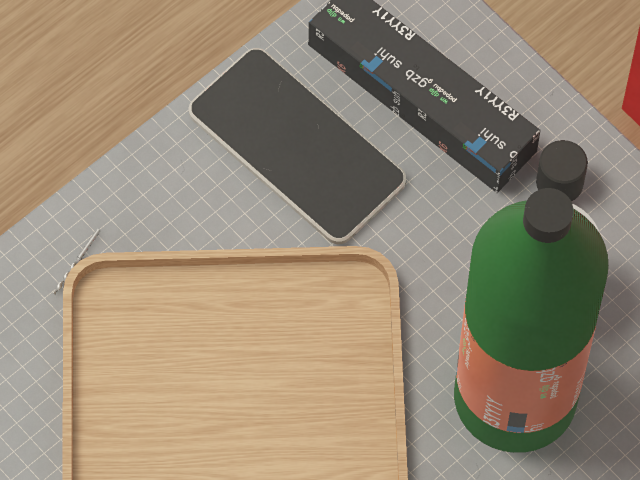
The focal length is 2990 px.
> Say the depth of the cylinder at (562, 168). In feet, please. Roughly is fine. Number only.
7
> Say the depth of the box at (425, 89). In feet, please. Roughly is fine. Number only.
7
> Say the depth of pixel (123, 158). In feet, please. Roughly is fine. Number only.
7
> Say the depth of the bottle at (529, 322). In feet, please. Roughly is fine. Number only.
6
